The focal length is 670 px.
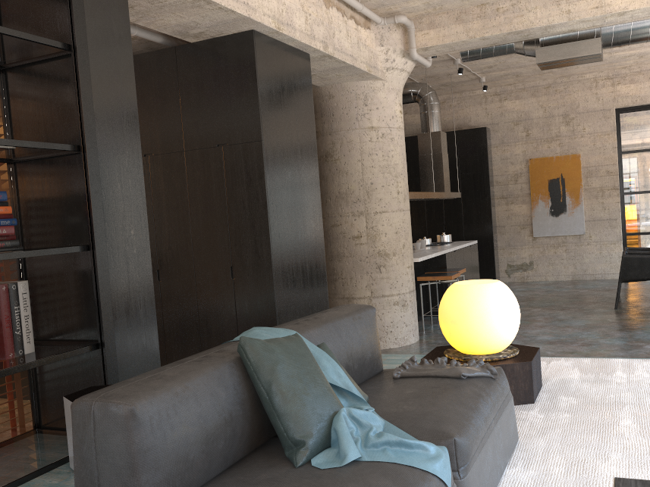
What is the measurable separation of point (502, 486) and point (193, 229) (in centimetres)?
356

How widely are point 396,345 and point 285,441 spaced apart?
228 inches

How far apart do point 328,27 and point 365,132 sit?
162 centimetres

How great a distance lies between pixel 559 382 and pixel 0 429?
315cm

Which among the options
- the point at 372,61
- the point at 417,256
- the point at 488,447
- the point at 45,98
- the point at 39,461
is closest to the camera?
the point at 488,447

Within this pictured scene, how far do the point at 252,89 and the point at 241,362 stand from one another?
3453 millimetres

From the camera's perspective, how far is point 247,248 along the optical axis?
5.30 m

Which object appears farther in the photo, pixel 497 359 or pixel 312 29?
pixel 312 29

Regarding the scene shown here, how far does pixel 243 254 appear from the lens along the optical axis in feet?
17.4

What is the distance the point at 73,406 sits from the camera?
171cm

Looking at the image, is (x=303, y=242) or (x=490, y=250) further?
(x=490, y=250)

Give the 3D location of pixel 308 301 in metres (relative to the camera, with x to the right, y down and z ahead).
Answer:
(-0.14, 0.49, 5.75)

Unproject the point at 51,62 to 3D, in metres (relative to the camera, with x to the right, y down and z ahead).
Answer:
(-1.45, -0.96, 3.58)

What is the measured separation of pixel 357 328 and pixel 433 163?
833cm

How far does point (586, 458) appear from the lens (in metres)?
2.80

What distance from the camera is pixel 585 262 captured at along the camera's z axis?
1259 cm

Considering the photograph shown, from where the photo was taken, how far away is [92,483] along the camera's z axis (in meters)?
1.68

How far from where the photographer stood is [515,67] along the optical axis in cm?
1123

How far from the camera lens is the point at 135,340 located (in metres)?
3.67

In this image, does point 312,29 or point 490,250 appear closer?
point 312,29

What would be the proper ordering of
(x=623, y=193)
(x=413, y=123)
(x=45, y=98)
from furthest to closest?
(x=413, y=123), (x=623, y=193), (x=45, y=98)

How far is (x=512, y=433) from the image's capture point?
2915mm

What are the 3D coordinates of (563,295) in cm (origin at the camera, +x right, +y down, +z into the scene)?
(382, 84, 1075)
